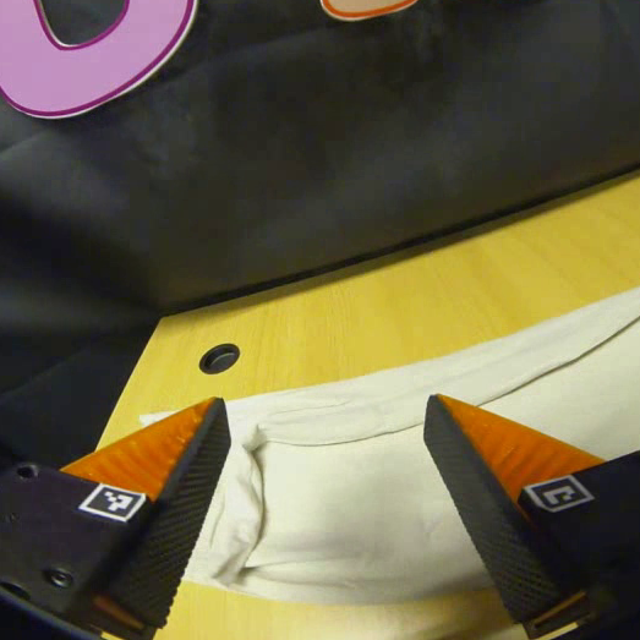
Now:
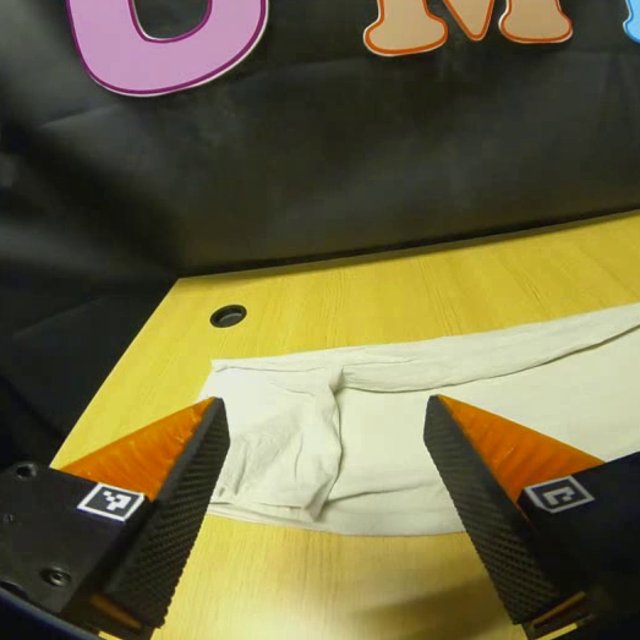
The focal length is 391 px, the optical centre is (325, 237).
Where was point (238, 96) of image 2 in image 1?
[179, 96]
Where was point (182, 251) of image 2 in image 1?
[155, 290]
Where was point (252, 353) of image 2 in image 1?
[253, 394]
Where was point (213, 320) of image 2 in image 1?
[203, 364]
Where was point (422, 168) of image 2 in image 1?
[416, 151]
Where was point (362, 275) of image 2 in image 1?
[368, 287]
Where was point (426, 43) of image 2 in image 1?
[397, 1]
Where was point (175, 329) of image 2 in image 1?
[163, 380]
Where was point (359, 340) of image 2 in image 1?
[372, 365]
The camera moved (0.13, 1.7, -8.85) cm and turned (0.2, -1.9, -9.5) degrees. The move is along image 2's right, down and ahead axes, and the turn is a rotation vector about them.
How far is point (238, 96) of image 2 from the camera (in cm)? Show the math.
Same point in image 1: (179, 96)
Lens distortion: too large to triangulate
Estimated depth ~ 43.3 cm
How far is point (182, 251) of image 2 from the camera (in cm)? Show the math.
Same point in image 1: (155, 290)
Lens distortion: too large to triangulate
Estimated depth ~ 56.4 cm
